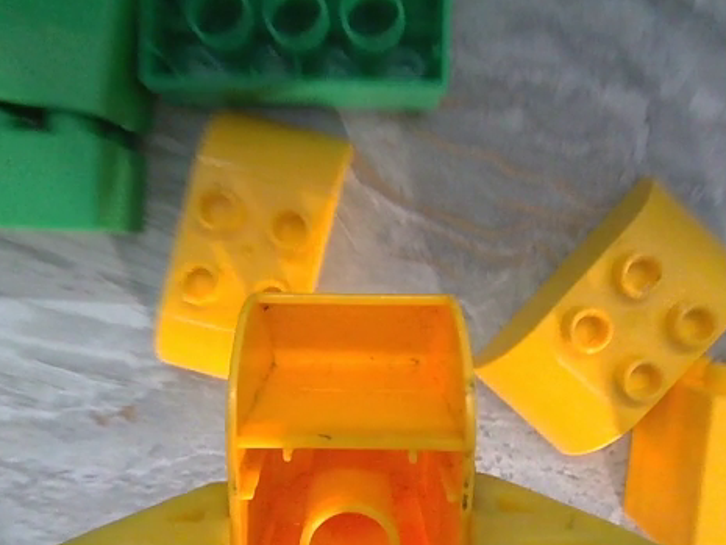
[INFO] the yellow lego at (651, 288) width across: 3.5 cm
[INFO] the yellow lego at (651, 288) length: 5.9 cm
